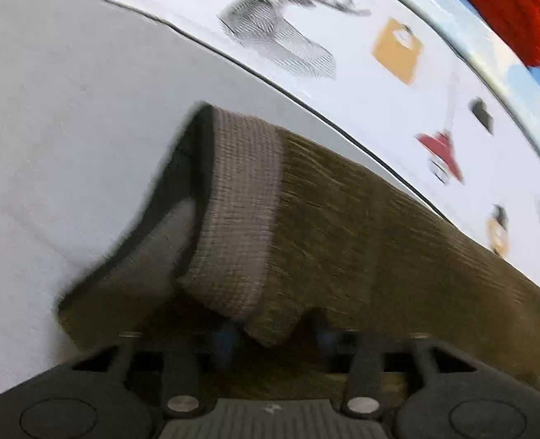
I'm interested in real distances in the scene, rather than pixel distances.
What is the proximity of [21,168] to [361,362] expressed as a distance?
0.230 meters

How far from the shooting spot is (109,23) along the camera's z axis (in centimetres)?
20.1

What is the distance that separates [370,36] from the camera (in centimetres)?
30.0

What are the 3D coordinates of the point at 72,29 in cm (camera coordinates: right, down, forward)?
(-17.4, -17.2, 18.8)

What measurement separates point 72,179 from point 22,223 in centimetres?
4.7

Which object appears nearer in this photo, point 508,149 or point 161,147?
point 161,147

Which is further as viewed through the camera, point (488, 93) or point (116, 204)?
point (488, 93)

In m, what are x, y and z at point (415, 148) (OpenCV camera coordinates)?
(0.148, -0.075, 0.283)

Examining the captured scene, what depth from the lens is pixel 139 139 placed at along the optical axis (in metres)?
0.194

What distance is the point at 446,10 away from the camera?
40.7 cm

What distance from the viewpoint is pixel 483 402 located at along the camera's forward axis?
0.048 meters

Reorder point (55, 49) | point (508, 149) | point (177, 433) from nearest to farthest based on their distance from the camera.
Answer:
1. point (177, 433)
2. point (55, 49)
3. point (508, 149)

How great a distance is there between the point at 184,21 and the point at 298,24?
114mm

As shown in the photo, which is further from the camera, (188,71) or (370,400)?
(188,71)

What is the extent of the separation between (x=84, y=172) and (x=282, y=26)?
0.733 ft

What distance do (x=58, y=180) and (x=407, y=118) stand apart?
0.320m

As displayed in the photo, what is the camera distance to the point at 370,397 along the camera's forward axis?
59 mm

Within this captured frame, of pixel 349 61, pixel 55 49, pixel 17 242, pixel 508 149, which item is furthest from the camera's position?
pixel 508 149

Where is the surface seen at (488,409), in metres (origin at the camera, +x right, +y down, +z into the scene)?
(0.050, 0.042, 0.046)

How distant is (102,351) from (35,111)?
0.197 metres

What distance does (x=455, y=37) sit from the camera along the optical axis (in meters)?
0.383

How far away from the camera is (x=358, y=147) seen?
256 millimetres

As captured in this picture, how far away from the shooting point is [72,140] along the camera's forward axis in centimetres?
17.7
